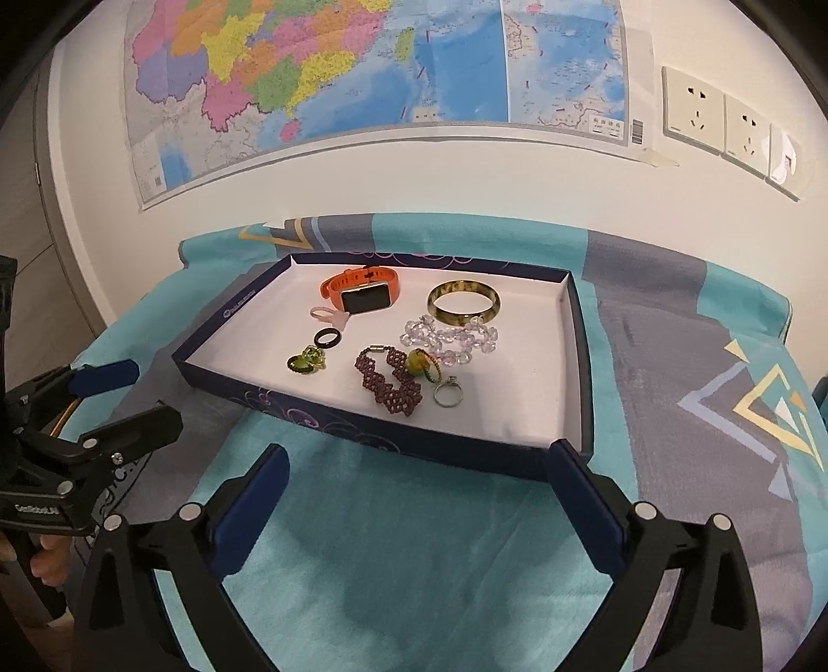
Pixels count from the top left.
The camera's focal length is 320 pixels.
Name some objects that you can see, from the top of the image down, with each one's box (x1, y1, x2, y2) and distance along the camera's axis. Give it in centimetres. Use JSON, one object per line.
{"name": "orange smartwatch", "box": [320, 266, 400, 315], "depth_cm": 25.9}
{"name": "green patterned bangle", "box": [427, 280, 501, 327], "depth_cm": 24.7}
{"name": "pink ring", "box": [310, 306, 350, 332], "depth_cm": 25.9}
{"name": "clear crystal bracelet", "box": [400, 314, 498, 366], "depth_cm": 24.3}
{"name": "green gemstone ring", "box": [287, 345, 326, 374], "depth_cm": 22.2}
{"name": "brown beaded bracelet", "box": [354, 346, 422, 417], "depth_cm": 19.2}

